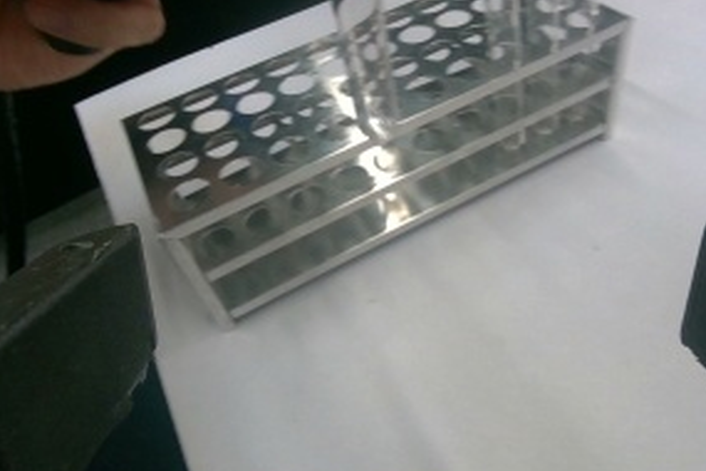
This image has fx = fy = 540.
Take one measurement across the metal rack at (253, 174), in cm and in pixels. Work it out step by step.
Actual size ≈ 23.5 cm
Opposite edges: (161, 230), (604, 7)
Size in the image = √((604 − 161)² + (230 − 7)²) = 496 px
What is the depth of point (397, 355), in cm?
24.1
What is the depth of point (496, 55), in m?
0.26
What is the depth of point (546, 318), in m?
0.24
